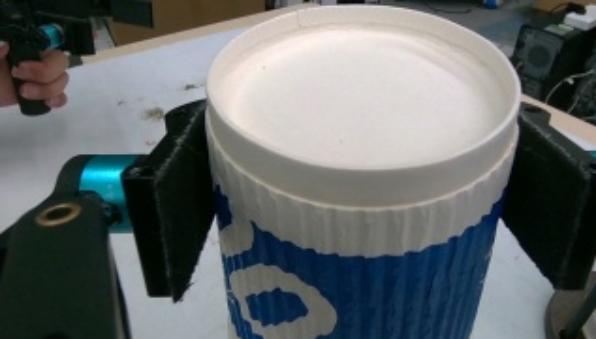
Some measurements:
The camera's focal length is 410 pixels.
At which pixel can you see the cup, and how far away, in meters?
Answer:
x=363, y=206, 0.065 meters
